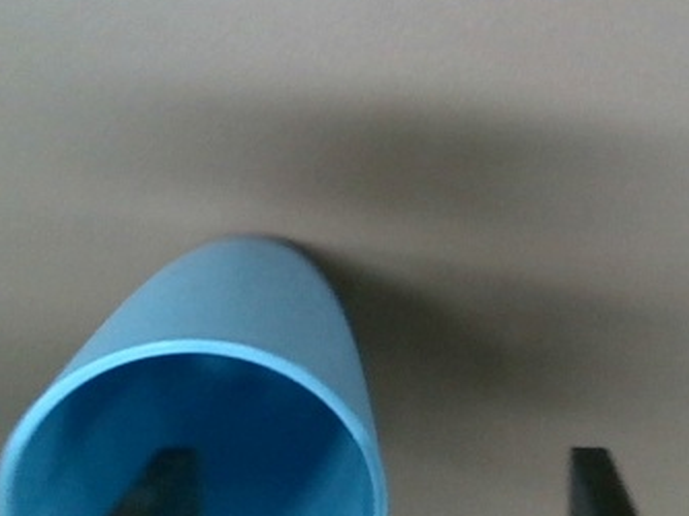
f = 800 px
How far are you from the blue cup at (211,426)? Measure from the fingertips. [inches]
3.7 inches
